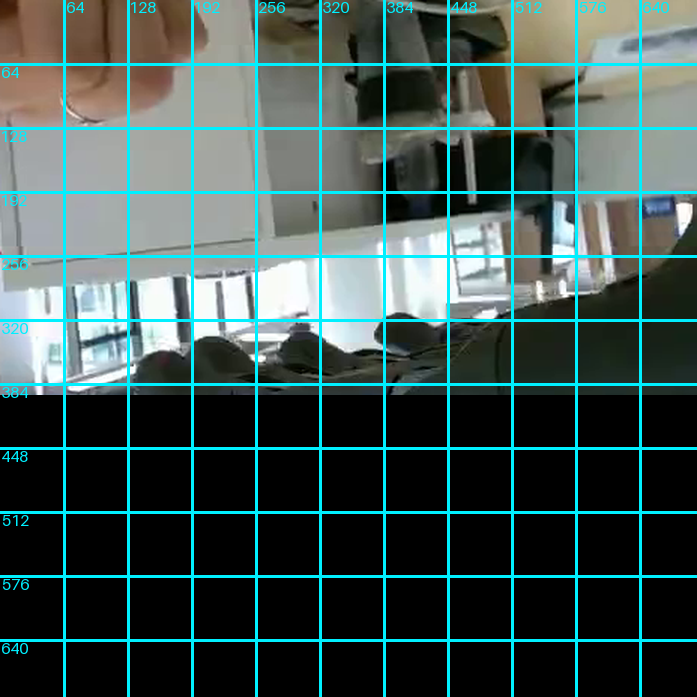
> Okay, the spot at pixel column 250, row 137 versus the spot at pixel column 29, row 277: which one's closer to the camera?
the spot at pixel column 250, row 137
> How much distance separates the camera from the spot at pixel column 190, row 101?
About 36.3 cm from the camera.
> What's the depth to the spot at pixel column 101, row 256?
About 38.5 cm.
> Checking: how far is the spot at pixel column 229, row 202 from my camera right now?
About 35.2 cm from the camera.
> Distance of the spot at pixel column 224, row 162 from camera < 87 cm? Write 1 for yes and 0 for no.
1
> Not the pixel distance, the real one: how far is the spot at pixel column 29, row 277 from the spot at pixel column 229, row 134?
Looks like 17.8 cm.
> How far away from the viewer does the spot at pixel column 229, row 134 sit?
35.3 cm, roughly.
